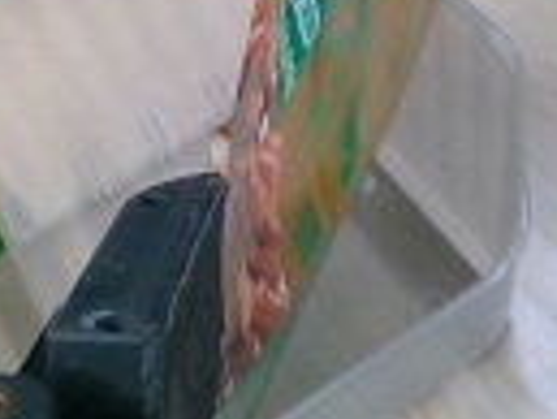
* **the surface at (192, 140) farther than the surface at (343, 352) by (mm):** 55
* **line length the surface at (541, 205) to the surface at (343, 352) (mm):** 75
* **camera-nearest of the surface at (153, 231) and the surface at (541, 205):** surface at (153, 231)
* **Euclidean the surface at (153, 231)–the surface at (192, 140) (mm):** 236
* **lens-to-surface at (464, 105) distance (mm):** 231
